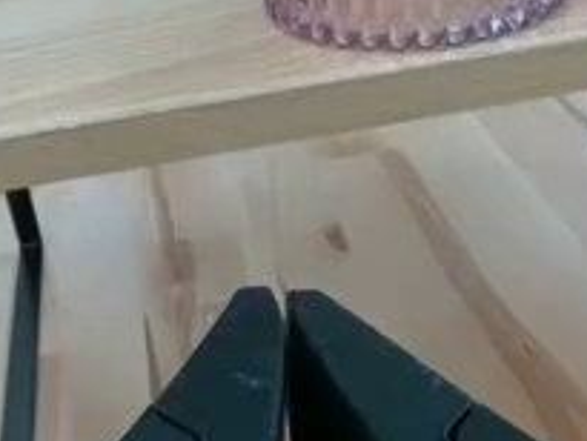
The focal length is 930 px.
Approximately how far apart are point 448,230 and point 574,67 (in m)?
0.210

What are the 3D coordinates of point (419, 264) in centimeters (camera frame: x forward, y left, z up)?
(38.0, -4.9, -1.7)

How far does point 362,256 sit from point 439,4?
0.209 meters

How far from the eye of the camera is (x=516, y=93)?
19.0 cm

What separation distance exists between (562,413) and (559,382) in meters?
0.015

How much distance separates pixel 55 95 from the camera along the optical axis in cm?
18.9

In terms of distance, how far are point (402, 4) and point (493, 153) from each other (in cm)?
27.0

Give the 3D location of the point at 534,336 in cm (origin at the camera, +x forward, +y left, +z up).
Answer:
(33.7, -8.3, -4.0)

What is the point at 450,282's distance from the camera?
1.210ft

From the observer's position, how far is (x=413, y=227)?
0.402 metres

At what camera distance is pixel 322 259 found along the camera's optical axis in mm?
389

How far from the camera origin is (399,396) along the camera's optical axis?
0.080 m

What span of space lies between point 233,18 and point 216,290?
6.91 inches

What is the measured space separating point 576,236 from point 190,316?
0.519 ft

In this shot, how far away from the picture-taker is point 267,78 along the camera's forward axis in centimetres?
18.6

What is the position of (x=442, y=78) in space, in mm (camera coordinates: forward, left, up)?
(186, -29, 28)

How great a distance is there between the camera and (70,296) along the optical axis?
1.250 feet

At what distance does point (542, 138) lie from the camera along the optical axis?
45.8 centimetres
